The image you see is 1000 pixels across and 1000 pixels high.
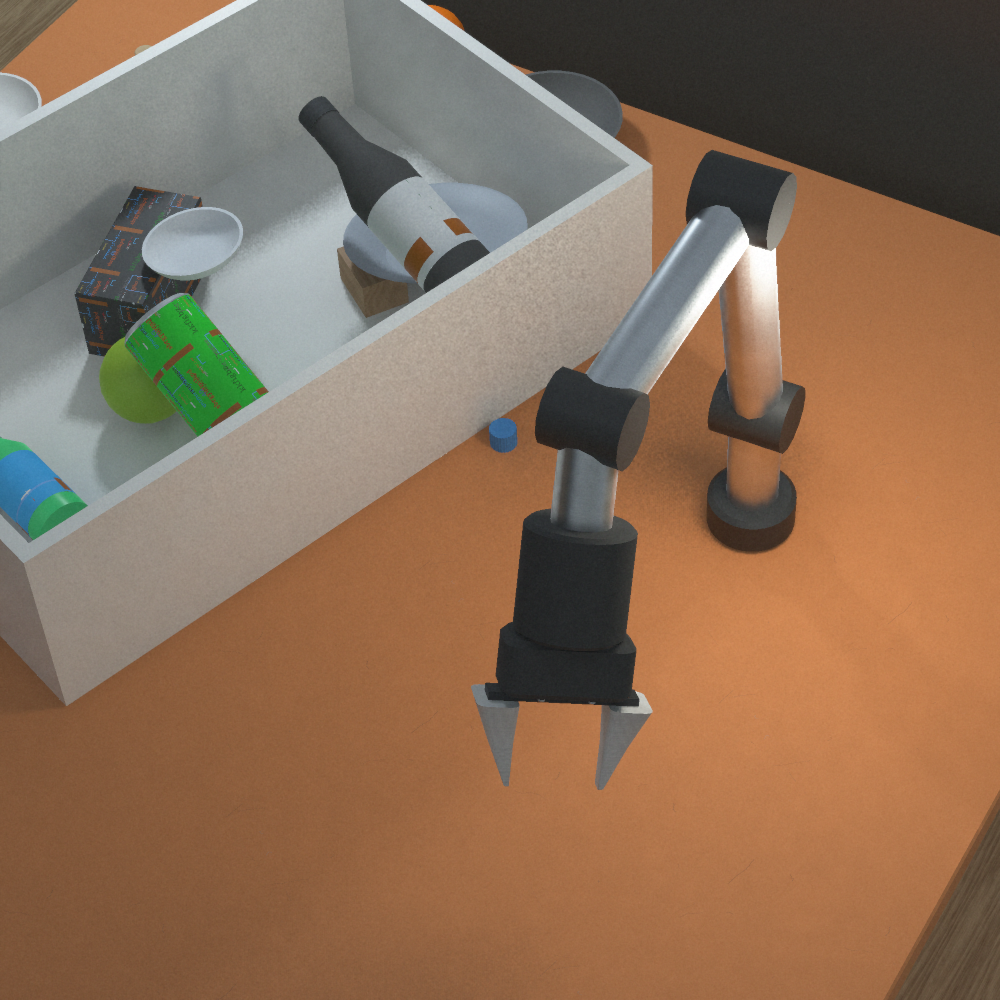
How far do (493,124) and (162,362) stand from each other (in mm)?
377

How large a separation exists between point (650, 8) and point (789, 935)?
101.3 cm

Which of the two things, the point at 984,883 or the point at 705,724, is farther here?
the point at 984,883

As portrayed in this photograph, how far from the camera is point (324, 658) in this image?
1870 mm

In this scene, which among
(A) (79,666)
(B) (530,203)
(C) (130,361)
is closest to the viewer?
(A) (79,666)

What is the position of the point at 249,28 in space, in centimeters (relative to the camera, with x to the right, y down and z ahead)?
(-21.7, -40.8, 213.2)

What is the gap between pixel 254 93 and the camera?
2183 mm

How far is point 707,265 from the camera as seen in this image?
1590 mm

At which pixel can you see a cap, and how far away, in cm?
(503, 435), 198.7 cm

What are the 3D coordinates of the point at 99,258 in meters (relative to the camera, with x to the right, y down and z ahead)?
(-0.334, -0.201, 2.055)

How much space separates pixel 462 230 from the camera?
1.97 m

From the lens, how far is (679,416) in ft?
6.61

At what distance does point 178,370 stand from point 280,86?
391 millimetres

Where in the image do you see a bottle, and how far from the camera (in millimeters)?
[394,200], 1980 millimeters

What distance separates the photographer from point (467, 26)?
2.51m

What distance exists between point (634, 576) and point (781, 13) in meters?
0.64

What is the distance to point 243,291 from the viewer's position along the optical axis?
2.13m

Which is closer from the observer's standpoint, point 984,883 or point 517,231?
point 517,231

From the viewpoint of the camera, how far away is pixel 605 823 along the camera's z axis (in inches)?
69.42
